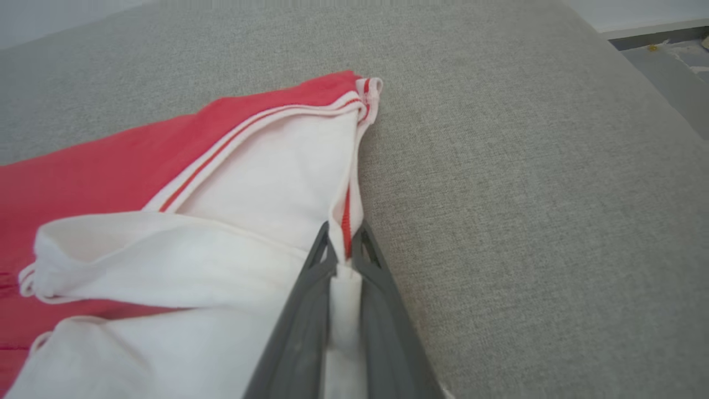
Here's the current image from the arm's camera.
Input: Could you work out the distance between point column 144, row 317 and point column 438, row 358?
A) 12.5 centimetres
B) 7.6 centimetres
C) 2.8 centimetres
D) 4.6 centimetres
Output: A
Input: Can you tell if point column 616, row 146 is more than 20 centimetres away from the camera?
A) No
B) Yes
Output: A
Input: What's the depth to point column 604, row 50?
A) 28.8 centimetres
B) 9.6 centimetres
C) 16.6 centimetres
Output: C
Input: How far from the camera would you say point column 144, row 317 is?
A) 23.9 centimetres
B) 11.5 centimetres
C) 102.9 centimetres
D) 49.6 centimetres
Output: B
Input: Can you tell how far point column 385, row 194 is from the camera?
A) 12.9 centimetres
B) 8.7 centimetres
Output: A
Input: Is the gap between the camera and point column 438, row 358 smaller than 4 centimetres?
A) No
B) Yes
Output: A
